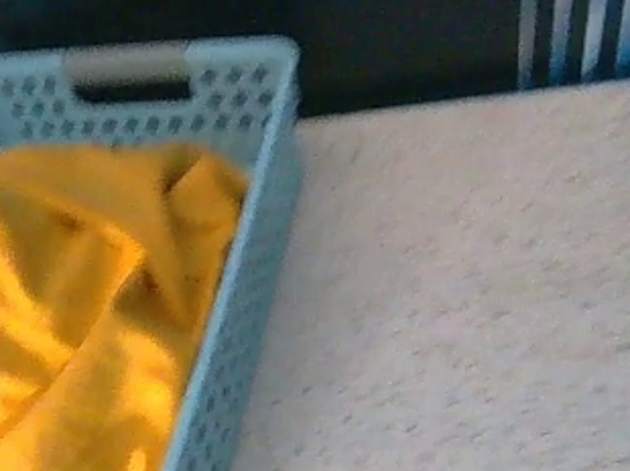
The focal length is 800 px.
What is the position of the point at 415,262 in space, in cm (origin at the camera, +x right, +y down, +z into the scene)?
(5.2, 1.5, 43.1)

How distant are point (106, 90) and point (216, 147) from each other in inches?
2.95

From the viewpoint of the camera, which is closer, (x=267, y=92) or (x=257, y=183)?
(x=257, y=183)

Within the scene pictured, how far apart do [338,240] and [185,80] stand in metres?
0.128

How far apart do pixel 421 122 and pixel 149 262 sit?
9.29 inches

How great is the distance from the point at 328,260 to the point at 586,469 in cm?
16.9

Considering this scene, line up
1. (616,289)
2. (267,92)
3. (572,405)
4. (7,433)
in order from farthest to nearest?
(267,92), (616,289), (572,405), (7,433)

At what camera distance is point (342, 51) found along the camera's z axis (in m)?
0.501

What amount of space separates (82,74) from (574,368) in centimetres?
31.2

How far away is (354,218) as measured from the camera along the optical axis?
45.9cm

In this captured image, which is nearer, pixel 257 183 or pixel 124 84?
pixel 257 183

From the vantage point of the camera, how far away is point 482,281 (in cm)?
41.6

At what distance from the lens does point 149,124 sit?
1.582 feet

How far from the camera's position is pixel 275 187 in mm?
402

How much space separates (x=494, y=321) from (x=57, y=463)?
0.220m

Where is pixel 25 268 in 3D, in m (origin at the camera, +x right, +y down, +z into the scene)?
(-0.115, 0.013, 0.305)

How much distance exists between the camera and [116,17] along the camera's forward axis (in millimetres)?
481

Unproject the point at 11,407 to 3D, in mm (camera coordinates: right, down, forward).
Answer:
(-121, 68, 301)

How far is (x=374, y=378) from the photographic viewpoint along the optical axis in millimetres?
387

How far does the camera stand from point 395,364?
0.391 meters

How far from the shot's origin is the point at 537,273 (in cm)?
41.5

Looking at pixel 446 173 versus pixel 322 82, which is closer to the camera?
pixel 446 173

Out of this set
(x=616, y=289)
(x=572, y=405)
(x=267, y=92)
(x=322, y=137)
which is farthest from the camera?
(x=322, y=137)
